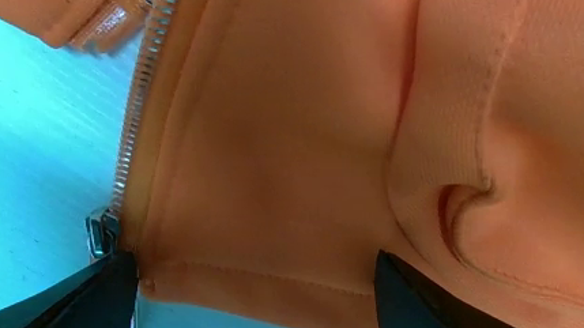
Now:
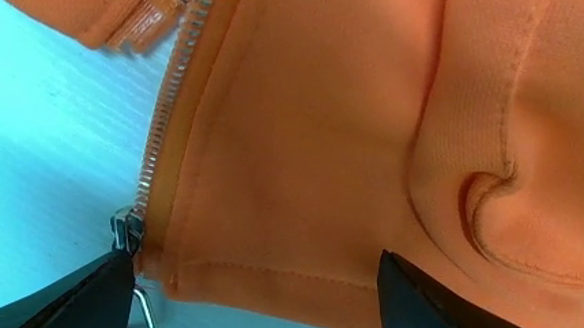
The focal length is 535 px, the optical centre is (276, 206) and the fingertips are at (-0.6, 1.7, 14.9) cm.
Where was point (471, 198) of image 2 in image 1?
[450, 206]
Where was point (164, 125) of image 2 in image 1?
[136, 125]
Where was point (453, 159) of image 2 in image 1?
[431, 172]
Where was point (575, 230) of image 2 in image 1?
[556, 242]
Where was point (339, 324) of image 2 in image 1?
out of view
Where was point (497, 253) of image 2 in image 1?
[476, 262]
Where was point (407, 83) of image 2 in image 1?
[383, 94]
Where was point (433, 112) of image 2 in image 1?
[409, 125]
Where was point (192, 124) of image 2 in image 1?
[165, 126]
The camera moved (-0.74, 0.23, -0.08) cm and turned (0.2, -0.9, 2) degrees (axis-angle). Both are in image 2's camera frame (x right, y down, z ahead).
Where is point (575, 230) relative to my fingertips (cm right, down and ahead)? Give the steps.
In image 1: (556, 242)
Lens distortion: small
Corrected for the turn = (556, 242) rotated by (-0.2, 0.9, -2) degrees = (568, 234)
Parallax in x = 568 - 575 = -7 px, too small to triangulate
Depth: about 13.6 cm
Right of the camera = (x - centre x) * depth / focal length = (575 - 276) * 13.6 / 535 = 7.6 cm
Down from the camera = (y - centre y) * depth / focal length = (230 - 206) * 13.6 / 535 = 0.6 cm
Offset = (right, down, depth) - fingertips = (7.6, 0.6, 13.6) - (-0.6, 1.7, 14.9) = (8.2, -1.1, -1.3) cm
Between the fingers? no
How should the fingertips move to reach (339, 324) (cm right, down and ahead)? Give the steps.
In image 1: out of view, so can't triangulate
Depth: about 15.7 cm
Right of the camera = (x - centre x) * depth / focal length = (339 - 276) * 15.7 / 535 = 1.8 cm
Down from the camera = (y - centre y) * depth / focal length = (324 - 206) * 15.7 / 535 = 3.5 cm
Offset = (right, down, depth) - fingertips = (1.8, 3.5, 15.7) - (-0.6, 1.7, 14.9) = (2.4, 1.8, 0.8) cm
Between the fingers? maybe
